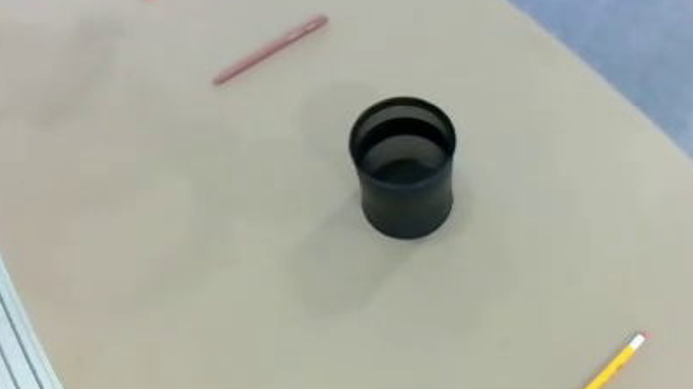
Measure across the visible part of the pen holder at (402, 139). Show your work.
True size ≈ 12.0 cm
Edge pixels: (402, 98), (402, 238)
Apparent size = 238 - 98 = 140 px
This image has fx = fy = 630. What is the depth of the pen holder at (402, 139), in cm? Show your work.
Depth = focal length × true size / apparent size = 630 × 12.0 / 140 = 54.0 cm
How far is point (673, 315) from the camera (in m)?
0.500
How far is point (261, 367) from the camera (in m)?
0.523
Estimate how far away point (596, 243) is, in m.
0.531
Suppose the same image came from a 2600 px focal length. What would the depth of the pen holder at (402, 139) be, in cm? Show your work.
Depth = focal length × true size / apparent size = 2600 × 12.0 / 140 = 222.9 cm
